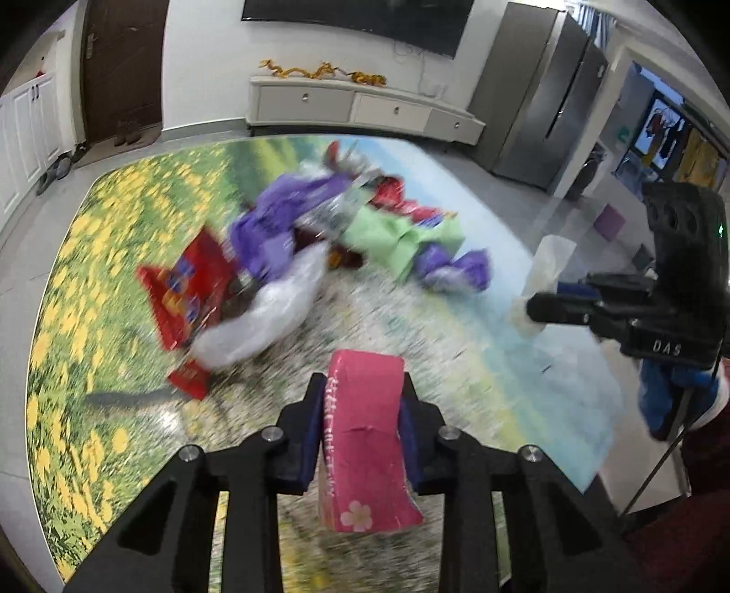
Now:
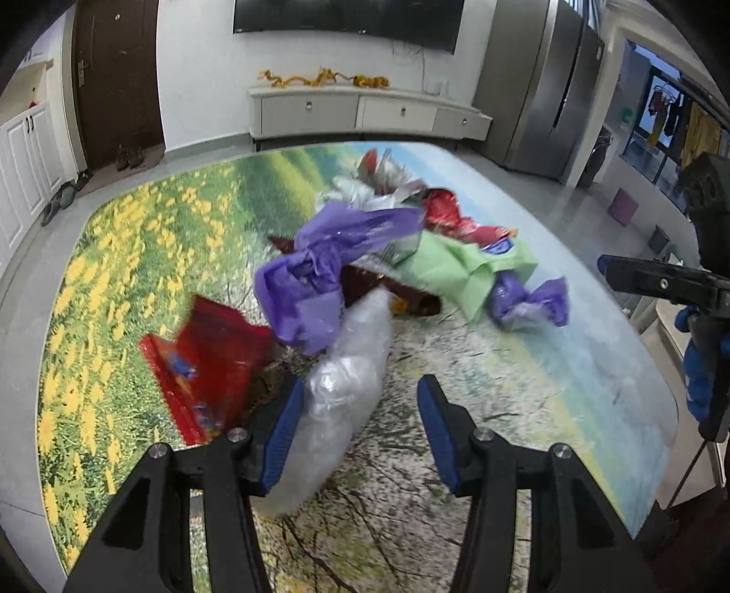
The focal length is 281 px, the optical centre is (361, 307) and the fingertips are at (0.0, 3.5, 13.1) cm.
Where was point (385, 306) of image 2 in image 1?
[323, 255]
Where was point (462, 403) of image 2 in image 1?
[380, 341]
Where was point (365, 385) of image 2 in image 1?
[293, 300]
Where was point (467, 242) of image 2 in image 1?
[403, 216]
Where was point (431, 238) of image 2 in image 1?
[369, 210]
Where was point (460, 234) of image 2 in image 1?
[402, 212]
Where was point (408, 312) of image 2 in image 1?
[342, 264]
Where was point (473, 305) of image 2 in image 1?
[399, 265]
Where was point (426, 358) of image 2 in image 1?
[354, 300]
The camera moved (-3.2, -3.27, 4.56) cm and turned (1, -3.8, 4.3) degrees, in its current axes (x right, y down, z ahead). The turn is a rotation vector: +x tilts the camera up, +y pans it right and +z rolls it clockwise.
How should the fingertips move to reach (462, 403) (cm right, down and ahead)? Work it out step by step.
Match in image 1: (380, 341)
Lens distortion: too large to triangulate
Estimated depth ≈ 15.3 cm
Right of the camera ≈ 6.0 cm
Down from the camera ≈ 5.7 cm
From the fingertips = (right, down, depth) - fingertips = (6.0, 5.7, 15.3) - (0.0, 3.5, 13.1) = (6.0, 2.2, 2.2) cm
Would closing now pinch that exact spot? no
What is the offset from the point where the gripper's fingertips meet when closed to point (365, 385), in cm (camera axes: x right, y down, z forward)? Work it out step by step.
Match in image 1: (293, 300)
Lens distortion: small
Without the rotation = (293, 300) rotated by (-1, 3.8, -4.3) degrees = (312, 309)
Parallax in y = 309 - 385 = -76 px
Pixels from centre = 309 - 307 = 2 px
Depth = (focal length · move down - pixels from centre · move ahead) / parallax = (281 · (-3.27) - 2 · 4.56) / (-76) = (-918.87 - 9.12) / (-76) = -927.99 / (-76) = 12.2 cm
Right of the camera = (x - centre x) · depth / focal length = (365 - 361) · 12.2 / 281 = 0.2 cm
Down from the camera = (y - centre y) · depth / focal length = (385 - 307) · 12.2 / 281 = 3.4 cm
From the fingertips = (right, down, depth) - fingertips = (0.2, 3.4, 12.2) - (0.0, 3.5, 13.1) = (0.2, -0.1, -0.9) cm
Would closing now pinch that exact spot? yes
